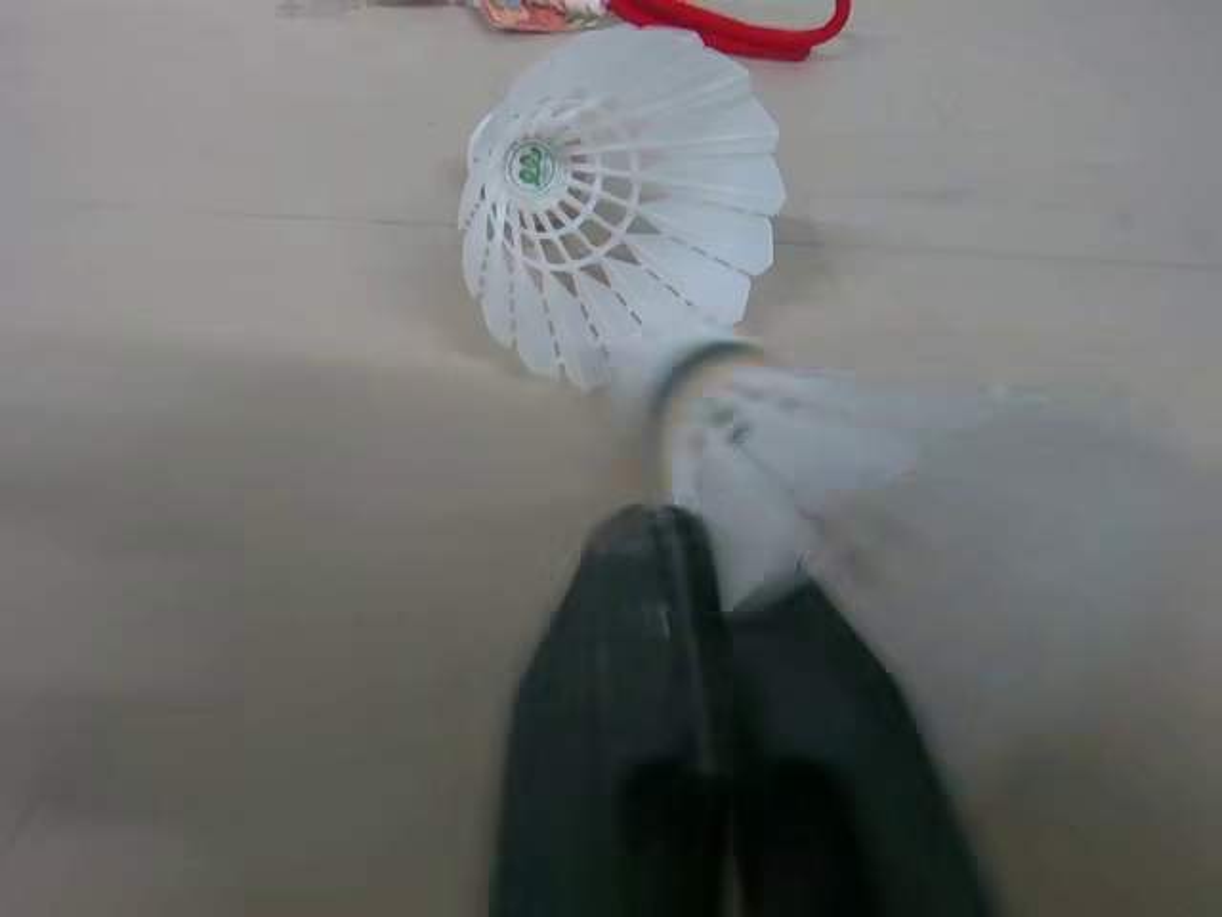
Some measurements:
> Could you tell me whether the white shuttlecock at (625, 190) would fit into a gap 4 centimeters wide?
no
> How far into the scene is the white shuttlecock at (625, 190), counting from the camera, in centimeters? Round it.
Its depth is about 15 centimeters.
